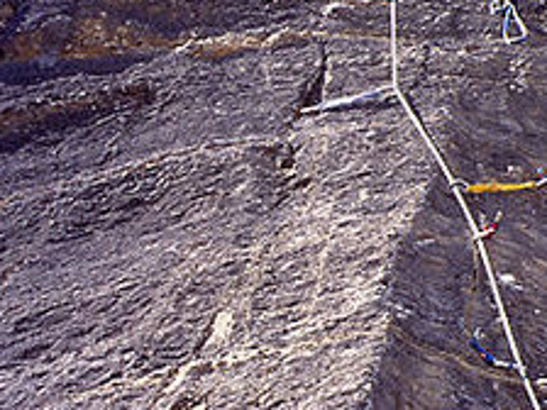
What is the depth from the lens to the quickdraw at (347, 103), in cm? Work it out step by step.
Opposite edges: (300, 111), (392, 94)
True size across the view ≈ 32.9 cm
Apparent size = √((392 − 300)² + (111 − 94)²) = 94 px
Focal length ≈ 1190 px
Distance = focal length × true size ÷ apparent size = 1190 × 32.9 ÷ 94 = 416.5 cm
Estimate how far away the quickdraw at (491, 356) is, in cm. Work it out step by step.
Opposite edges: (472, 332), (514, 372)
True size across the view ≈ 15.4 cm
Apparent size = √((514 − 472)² + (372 − 332)²) = 58 px
Distance = focal length × true size ÷ apparent size = 1190 × 15.4 ÷ 58 = 316.0 cm
